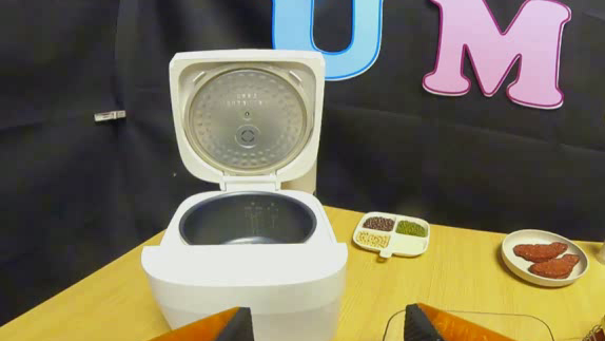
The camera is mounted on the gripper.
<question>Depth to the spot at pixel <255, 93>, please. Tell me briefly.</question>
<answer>Roughly 50.9 cm from the viewpoint.</answer>
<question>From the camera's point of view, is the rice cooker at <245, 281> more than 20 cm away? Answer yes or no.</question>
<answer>yes</answer>
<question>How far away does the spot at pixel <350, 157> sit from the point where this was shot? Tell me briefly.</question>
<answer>Roughly 84.5 cm from the viewpoint.</answer>
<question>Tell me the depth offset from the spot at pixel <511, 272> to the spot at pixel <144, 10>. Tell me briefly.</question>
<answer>Roughly 31.0 cm farther from the camera.</answer>
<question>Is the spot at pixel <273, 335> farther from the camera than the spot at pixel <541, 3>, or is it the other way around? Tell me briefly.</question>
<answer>The farther one is the spot at pixel <541, 3>.</answer>
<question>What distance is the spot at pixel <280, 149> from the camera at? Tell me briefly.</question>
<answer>It's roughly 57.1 cm from the lens.</answer>
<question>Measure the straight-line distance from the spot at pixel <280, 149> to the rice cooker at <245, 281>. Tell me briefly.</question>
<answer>It comes to 30.6 cm.</answer>
